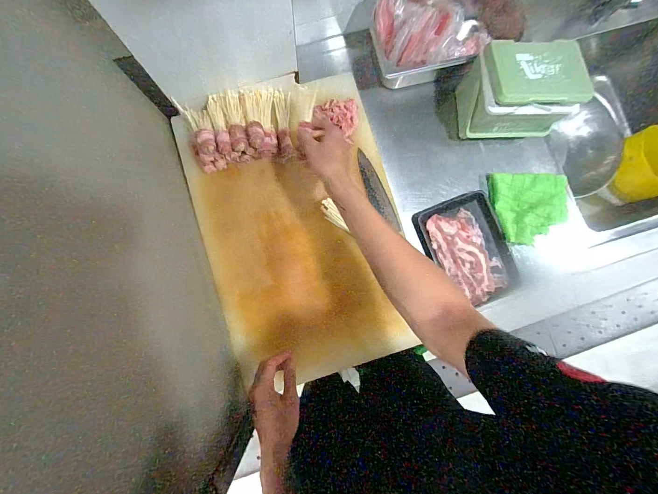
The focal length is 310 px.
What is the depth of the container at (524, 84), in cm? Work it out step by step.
Edges: (454, 93), (594, 93)
Real size ≈ 27.1 cm
Size in pixels = 594 - 454 = 140 px
Distance from the camera = focal length * real size / size in pixels = 310 * 27.1 / 140 = 60.0 cm
